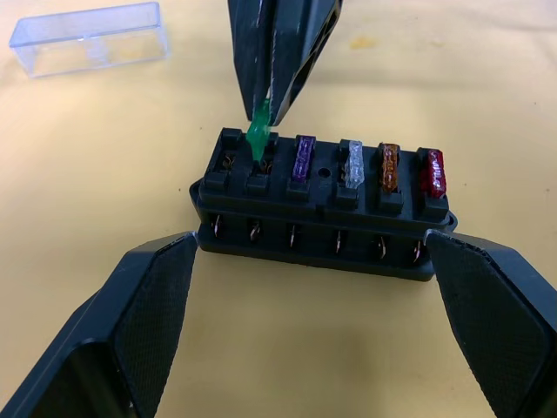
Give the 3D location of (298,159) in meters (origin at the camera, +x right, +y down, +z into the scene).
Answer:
(0.007, -0.017, 0.125)

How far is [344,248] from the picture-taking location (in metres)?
0.134

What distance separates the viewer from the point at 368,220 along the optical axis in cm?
12.2

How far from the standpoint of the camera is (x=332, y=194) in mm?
126

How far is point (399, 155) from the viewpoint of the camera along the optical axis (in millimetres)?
132

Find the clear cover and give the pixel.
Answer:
[91, 37]

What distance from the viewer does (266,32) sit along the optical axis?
0.104 m

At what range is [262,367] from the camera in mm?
113

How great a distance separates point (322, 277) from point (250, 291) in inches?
1.13

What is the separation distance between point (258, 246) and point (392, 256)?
52 mm

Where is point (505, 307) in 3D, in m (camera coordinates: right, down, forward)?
(0.044, 0.019, 0.066)

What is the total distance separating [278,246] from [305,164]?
3.4cm

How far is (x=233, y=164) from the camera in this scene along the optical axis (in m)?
0.134

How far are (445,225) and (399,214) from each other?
0.016 meters

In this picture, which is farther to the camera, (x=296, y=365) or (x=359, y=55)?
(x=359, y=55)

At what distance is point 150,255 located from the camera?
0.076 m

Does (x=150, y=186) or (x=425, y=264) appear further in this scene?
(x=150, y=186)

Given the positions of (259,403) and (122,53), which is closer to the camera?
(259,403)
